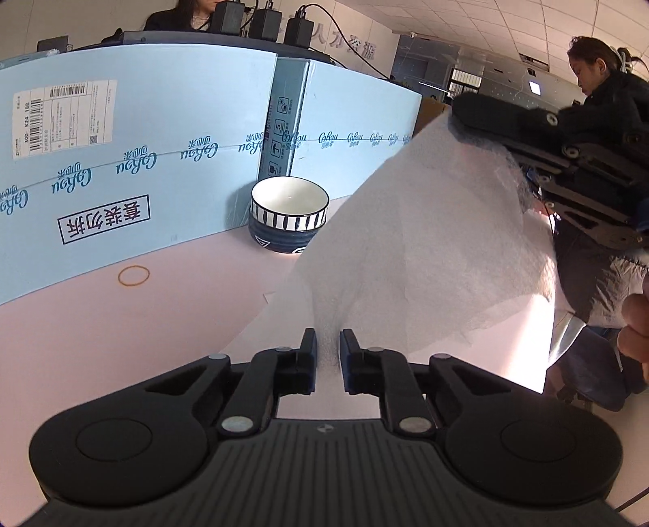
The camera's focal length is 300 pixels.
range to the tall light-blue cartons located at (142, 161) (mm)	307
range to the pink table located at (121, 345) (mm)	250
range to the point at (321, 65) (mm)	419
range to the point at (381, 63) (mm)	5312
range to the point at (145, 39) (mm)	282
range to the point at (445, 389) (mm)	75
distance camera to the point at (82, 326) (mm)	248
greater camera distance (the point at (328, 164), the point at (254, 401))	point at (328, 164)
